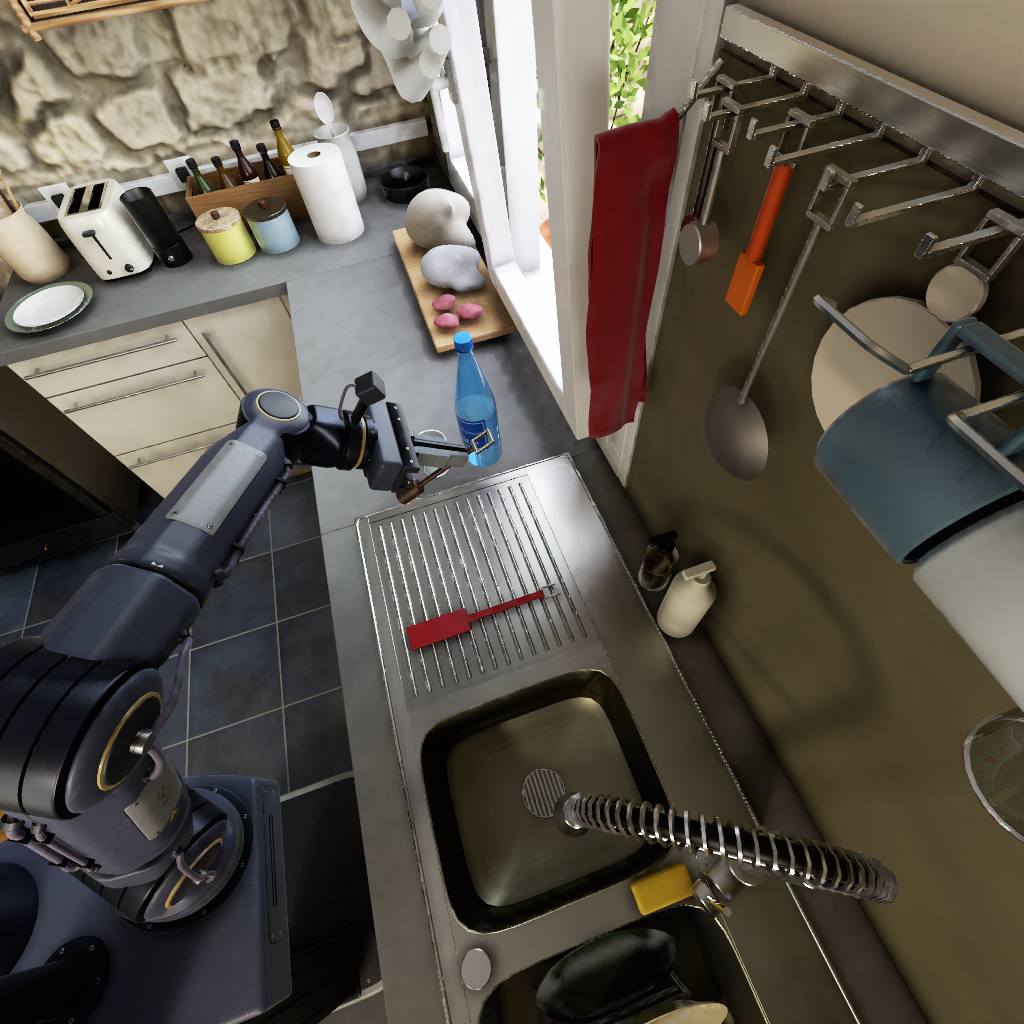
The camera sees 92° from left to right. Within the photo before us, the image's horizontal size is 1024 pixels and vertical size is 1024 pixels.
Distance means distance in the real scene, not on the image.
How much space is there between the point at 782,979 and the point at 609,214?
92.1 cm

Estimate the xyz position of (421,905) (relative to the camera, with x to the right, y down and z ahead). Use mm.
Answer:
(-125, 542, 684)

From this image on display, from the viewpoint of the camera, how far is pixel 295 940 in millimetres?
1191

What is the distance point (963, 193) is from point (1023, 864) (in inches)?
20.11

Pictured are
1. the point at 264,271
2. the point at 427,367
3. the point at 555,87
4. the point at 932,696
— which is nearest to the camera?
the point at 932,696

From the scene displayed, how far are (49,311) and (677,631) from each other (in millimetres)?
1991

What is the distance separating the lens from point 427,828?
2.397 ft

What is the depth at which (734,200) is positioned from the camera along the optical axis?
0.487 m

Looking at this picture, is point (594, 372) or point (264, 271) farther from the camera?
point (264, 271)

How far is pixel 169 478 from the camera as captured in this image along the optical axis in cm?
201.3

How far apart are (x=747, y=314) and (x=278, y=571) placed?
77.72 inches

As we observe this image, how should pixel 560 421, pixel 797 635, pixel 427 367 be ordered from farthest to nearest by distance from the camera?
pixel 427 367
pixel 560 421
pixel 797 635

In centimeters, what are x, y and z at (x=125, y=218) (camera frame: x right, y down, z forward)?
(-118.4, -89.9, 152.1)

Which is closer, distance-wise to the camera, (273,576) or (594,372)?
(594,372)

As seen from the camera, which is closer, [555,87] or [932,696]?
[932,696]

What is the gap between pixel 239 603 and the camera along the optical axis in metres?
1.958

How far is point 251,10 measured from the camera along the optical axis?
1.449 metres

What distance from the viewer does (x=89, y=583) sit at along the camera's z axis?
0.350 metres

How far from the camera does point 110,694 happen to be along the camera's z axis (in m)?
0.300

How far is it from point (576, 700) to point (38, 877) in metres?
0.832

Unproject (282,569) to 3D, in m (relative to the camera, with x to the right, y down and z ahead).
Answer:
(-0.937, 0.235, 2.027)

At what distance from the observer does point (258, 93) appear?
5.236 feet

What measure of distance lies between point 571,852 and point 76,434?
89.60 inches
